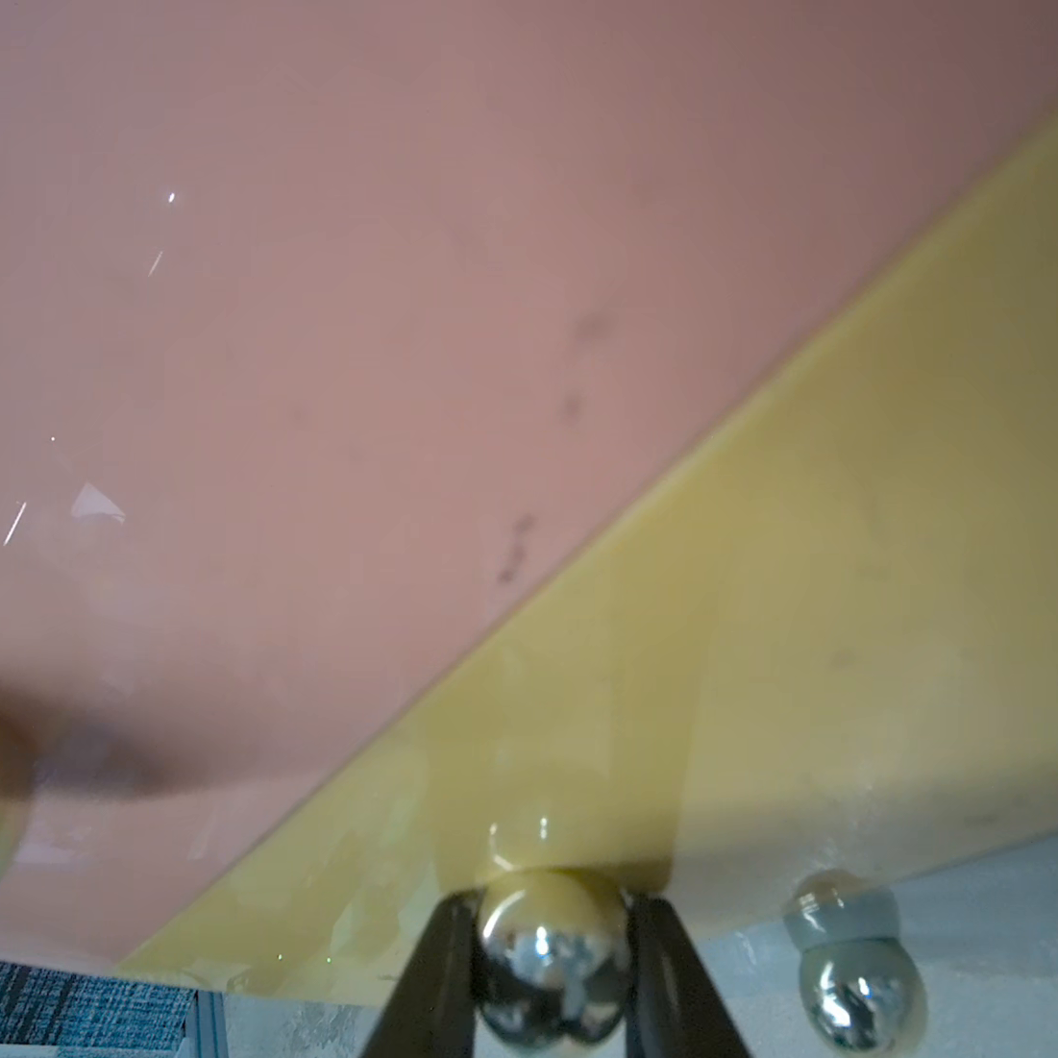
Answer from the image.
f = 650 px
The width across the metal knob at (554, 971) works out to 0.8 in.
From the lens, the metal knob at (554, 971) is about 3.2 in away.
